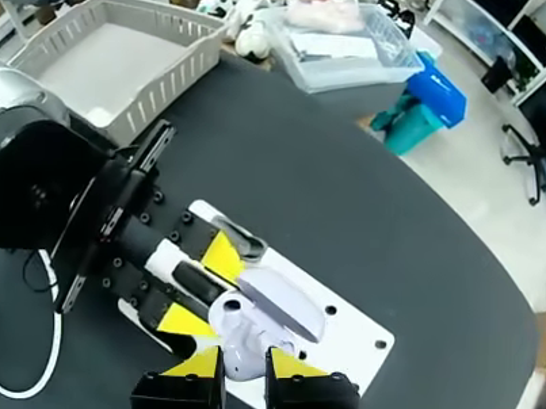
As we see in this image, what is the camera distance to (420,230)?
0.371 meters

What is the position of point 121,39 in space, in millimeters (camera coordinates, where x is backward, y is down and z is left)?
(-432, -333, 279)

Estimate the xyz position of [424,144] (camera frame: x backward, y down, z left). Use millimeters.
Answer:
(-1473, -370, -880)

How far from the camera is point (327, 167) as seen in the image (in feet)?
1.251

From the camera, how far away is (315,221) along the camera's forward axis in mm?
350

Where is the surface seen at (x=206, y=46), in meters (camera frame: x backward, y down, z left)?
(-0.359, -0.230, 0.088)

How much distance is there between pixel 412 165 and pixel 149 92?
1.401 meters

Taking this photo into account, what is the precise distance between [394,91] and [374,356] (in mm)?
674

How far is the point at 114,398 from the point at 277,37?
27.70 inches

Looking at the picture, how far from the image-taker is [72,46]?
1.366 ft

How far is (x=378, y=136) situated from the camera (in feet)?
4.587

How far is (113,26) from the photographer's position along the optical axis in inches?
17.60

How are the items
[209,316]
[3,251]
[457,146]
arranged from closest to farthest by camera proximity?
[209,316]
[3,251]
[457,146]

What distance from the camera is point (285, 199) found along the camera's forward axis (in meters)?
0.354

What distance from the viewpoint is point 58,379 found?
227 millimetres

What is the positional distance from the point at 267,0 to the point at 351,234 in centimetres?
83.6

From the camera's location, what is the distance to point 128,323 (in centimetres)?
27.2

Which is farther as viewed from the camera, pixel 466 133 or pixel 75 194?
pixel 466 133

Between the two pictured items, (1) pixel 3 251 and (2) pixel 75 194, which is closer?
(2) pixel 75 194

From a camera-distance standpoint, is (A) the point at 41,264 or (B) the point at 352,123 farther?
(B) the point at 352,123

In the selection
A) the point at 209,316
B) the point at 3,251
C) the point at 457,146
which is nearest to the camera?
the point at 209,316

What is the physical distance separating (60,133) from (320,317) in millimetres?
145

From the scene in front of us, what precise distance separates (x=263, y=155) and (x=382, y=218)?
180 millimetres
